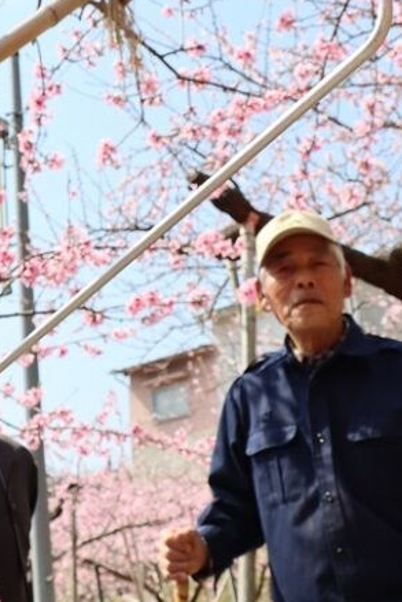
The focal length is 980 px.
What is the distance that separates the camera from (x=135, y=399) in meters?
26.6

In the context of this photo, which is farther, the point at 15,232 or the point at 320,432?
the point at 15,232

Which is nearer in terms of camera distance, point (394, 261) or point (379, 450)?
point (379, 450)

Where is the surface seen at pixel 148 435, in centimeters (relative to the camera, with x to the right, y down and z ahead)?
(-52, 130, 984)

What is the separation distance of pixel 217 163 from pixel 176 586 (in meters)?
4.92

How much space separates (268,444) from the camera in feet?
7.60

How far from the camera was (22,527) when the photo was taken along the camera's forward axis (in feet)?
6.57

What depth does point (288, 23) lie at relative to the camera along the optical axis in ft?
25.2

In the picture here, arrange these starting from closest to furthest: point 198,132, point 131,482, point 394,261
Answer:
1. point 394,261
2. point 198,132
3. point 131,482

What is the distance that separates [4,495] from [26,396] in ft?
22.6

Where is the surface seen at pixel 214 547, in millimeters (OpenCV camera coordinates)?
(28, 572, 2401)

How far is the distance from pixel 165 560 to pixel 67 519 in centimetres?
1562

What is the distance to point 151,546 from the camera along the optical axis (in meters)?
17.8

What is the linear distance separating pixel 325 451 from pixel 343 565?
23cm

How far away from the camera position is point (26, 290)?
27.2 ft

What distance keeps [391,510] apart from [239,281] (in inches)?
182

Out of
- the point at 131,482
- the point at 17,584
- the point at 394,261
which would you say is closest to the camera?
the point at 17,584

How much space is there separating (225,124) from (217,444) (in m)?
5.00

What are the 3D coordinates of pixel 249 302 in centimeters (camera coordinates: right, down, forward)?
(28, 0, 581)

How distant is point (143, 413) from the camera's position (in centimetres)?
2639

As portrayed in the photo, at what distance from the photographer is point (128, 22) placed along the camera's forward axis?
210cm

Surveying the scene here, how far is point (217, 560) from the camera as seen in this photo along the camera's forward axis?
240cm

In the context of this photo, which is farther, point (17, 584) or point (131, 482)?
point (131, 482)
